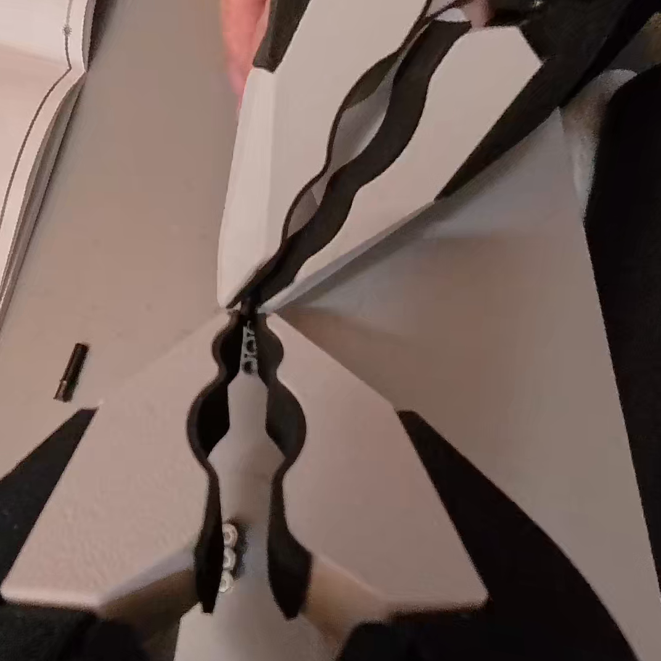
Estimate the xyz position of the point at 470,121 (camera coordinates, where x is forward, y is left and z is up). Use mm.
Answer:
(146, -35, 54)

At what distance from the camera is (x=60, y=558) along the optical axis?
61 millimetres

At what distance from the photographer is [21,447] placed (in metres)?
0.175

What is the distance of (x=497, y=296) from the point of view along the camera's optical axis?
207 mm

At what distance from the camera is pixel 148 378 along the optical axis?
100 millimetres

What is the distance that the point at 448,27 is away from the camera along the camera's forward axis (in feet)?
0.451

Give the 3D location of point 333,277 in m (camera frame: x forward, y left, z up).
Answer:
(0.202, 0.001, 0.019)

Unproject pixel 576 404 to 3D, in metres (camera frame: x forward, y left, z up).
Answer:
(0.202, -0.088, -0.030)

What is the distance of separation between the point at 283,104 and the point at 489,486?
0.312 ft

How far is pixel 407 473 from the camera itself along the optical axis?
8.5 cm

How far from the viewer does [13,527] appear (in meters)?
0.064

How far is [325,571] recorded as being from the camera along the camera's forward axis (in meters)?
0.066

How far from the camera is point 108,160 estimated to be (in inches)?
7.96
